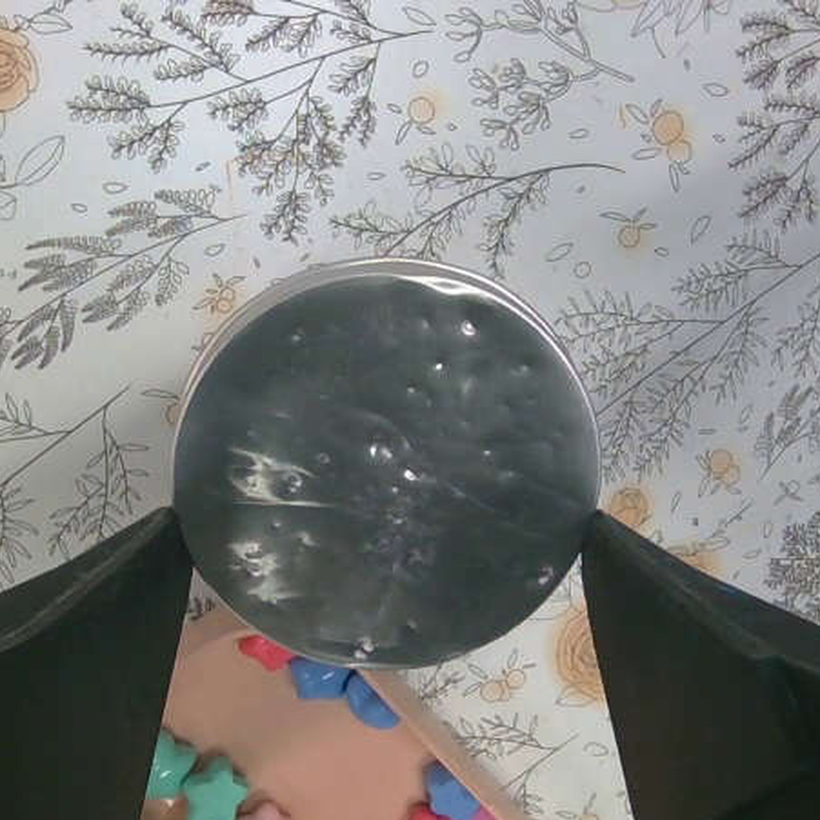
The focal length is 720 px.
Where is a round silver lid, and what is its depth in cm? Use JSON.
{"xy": [390, 473], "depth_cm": 13.6}
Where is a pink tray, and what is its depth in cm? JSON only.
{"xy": [344, 777], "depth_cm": 26.8}
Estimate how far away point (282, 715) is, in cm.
26.0
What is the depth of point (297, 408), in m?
0.132
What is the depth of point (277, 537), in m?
0.139
